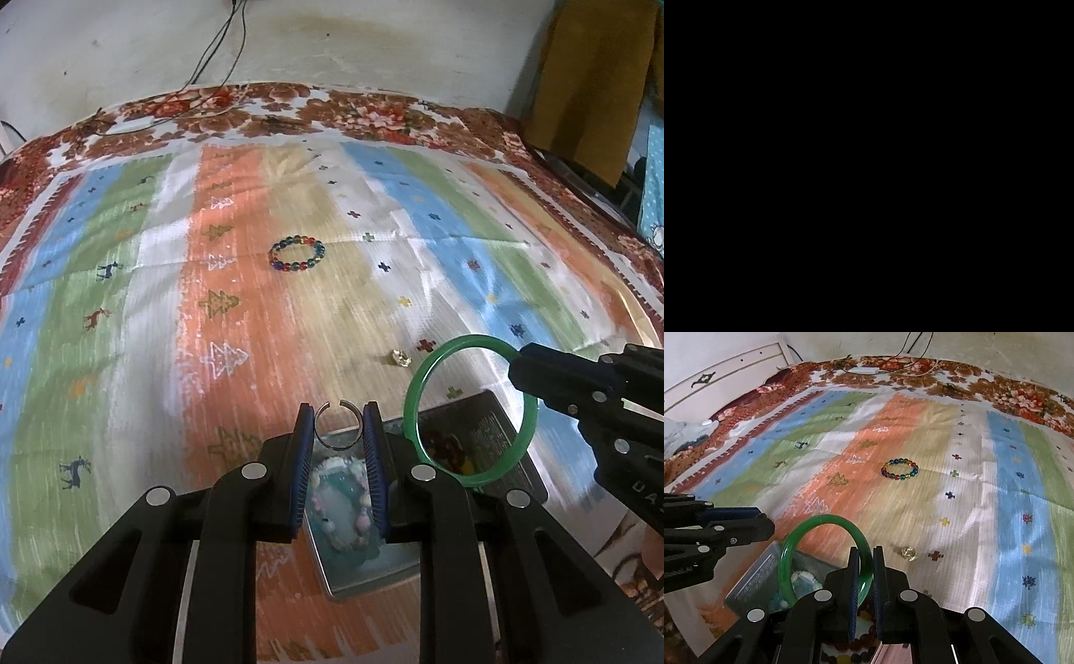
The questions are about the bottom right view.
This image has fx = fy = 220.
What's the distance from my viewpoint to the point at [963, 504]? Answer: about 31.3 cm
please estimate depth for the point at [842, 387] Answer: about 79.4 cm
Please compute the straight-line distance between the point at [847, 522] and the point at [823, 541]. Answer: about 16.1 cm
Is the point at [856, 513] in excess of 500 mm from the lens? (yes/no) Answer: no
